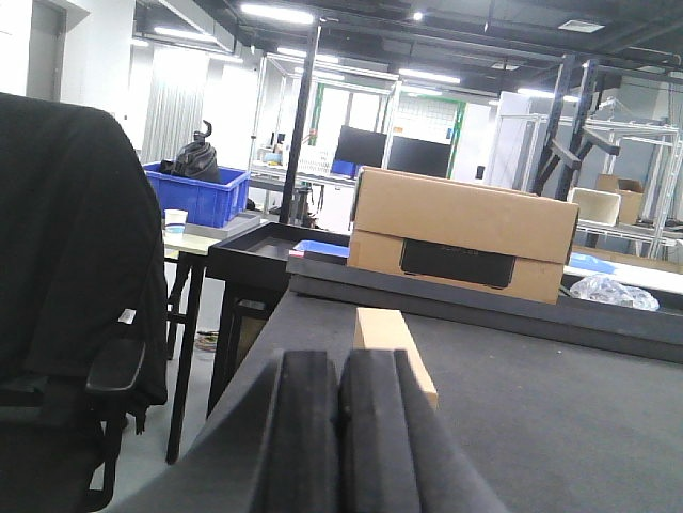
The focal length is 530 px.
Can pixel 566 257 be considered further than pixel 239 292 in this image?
No

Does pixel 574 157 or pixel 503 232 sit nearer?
pixel 503 232

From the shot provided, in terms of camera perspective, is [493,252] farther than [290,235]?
No

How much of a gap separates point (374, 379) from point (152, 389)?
3.982ft

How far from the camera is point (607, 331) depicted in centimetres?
114.2

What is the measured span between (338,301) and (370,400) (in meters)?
1.11

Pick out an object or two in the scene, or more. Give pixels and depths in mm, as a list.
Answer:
- black jacket (75, 267): 1103 mm

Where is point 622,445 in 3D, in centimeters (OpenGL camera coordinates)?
(39.9, -28.4, -73.5)

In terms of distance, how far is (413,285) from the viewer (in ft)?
3.82

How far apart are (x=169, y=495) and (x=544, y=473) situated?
67.4 centimetres

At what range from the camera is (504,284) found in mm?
1184

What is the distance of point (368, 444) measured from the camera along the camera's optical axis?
8.1 cm

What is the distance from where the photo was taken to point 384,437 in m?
0.08

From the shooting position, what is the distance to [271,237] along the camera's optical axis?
2125 millimetres

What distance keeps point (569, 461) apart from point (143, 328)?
34.47 inches

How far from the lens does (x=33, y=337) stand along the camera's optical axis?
1.08 metres

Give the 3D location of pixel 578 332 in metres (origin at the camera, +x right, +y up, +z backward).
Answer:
(0.530, -0.203, -1.148)

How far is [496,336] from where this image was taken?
44.24 inches
